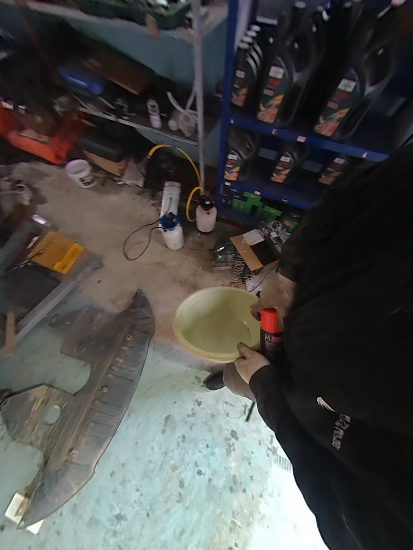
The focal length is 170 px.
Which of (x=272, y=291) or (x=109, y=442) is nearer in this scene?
(x=272, y=291)

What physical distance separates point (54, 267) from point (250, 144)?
5.853ft

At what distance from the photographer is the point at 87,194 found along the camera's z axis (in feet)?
6.16

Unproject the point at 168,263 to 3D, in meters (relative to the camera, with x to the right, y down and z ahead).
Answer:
(-0.352, -0.108, 1.633)

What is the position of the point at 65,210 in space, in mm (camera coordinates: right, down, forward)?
(-1468, -667, 1815)

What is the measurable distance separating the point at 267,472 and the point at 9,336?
76.57 inches

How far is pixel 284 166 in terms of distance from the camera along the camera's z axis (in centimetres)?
116.6

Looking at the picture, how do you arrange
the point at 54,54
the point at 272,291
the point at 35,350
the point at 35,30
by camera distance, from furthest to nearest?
the point at 35,350 > the point at 54,54 > the point at 35,30 > the point at 272,291

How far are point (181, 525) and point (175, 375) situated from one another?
792 millimetres

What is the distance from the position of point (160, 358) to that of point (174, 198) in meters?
1.45

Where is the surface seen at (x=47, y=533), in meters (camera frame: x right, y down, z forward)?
(-0.934, 1.516, 1.024)

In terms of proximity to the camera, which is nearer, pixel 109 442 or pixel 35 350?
pixel 109 442

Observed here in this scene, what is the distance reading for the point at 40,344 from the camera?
1.36 metres

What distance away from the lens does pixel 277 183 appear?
130.4 cm

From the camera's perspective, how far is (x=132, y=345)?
134.7 centimetres

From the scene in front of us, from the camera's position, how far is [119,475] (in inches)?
43.93

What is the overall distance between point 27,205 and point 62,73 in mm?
1219

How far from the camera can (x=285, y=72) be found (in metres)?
0.68

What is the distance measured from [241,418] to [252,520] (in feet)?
1.64

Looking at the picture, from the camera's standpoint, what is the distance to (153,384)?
1.30 metres

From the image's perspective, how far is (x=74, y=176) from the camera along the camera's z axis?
173.4 centimetres

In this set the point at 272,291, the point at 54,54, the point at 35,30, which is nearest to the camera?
the point at 272,291

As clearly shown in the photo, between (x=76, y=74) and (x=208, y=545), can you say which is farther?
(x=76, y=74)
